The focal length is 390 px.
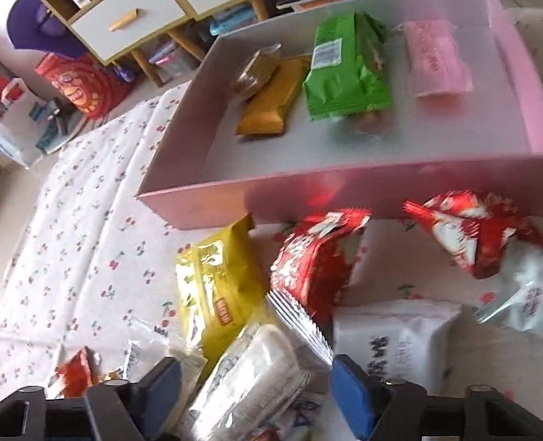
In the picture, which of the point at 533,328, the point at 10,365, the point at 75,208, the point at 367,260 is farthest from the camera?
the point at 75,208

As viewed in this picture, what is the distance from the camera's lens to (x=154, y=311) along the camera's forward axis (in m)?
0.252

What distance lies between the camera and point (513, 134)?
205 millimetres

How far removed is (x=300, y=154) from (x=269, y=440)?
0.187m

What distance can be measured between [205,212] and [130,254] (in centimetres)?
9.0

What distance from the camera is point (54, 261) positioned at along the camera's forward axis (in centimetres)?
35.9

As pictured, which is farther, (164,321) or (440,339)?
(164,321)

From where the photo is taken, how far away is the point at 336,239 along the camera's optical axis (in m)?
0.179

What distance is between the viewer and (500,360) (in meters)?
0.145

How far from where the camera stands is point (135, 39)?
1082mm

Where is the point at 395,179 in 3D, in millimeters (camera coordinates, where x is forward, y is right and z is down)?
(182, 59, -20)

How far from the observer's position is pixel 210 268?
0.714 ft

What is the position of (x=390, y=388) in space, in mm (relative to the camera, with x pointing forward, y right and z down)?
(86, 29, 40)

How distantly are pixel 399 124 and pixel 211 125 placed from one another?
0.157 metres

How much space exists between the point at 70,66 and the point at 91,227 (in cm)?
120.6

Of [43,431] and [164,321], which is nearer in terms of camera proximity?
[43,431]

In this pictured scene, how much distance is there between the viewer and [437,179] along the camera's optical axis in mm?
172

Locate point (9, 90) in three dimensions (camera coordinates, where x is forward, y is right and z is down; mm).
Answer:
(1352, -1110, -604)

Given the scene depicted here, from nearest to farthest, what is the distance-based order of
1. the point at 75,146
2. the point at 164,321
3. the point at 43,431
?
the point at 43,431
the point at 164,321
the point at 75,146

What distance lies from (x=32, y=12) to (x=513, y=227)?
1.477m

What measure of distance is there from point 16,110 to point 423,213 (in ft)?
5.875

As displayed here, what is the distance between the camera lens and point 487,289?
0.166 meters

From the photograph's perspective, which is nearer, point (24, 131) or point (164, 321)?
point (164, 321)
